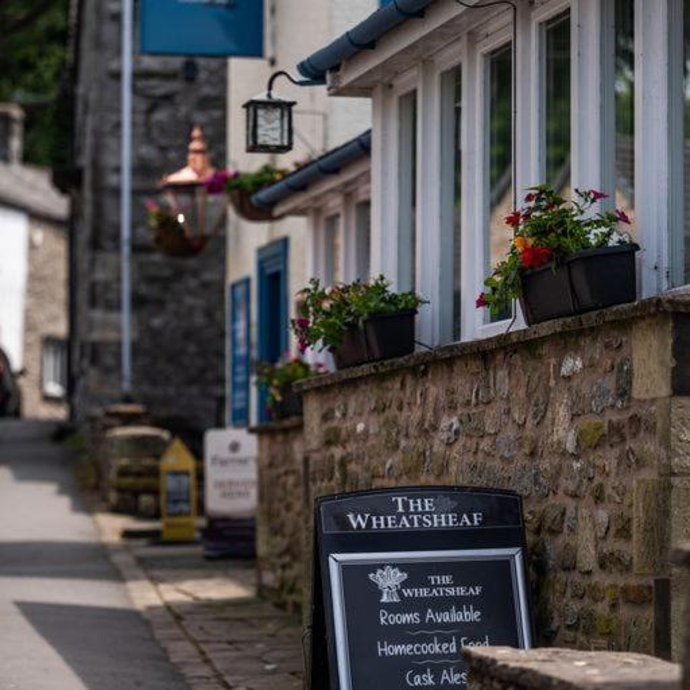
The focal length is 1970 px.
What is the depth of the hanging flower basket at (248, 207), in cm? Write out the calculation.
Edge pixels: (228, 193), (268, 221)
Physical span ≈ 40.8 cm
Span in the image = √((268 − 228)² + (221 − 193)²) = 49 px
Depth = focal length × physical span / span in the image = 1970 × 40.8 / 49 = 1640.3 cm
